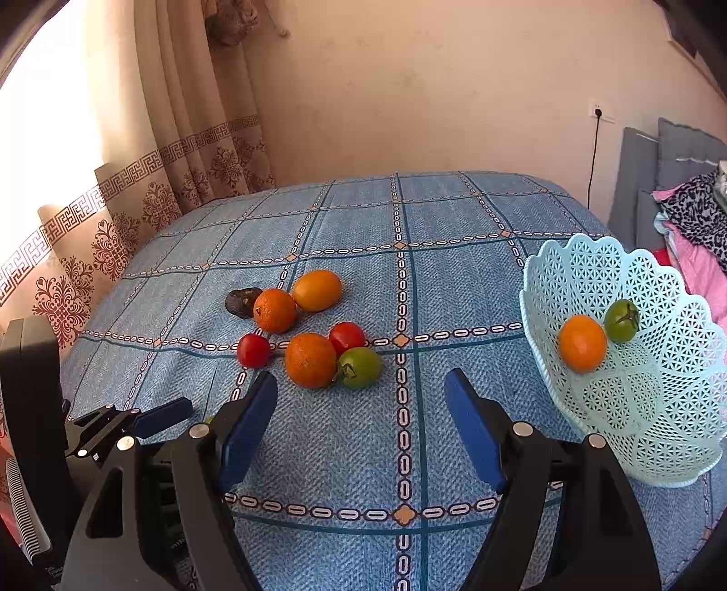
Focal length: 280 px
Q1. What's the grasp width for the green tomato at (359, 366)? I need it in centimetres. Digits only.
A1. 2.8

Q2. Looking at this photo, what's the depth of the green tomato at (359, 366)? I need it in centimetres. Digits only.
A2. 17.5

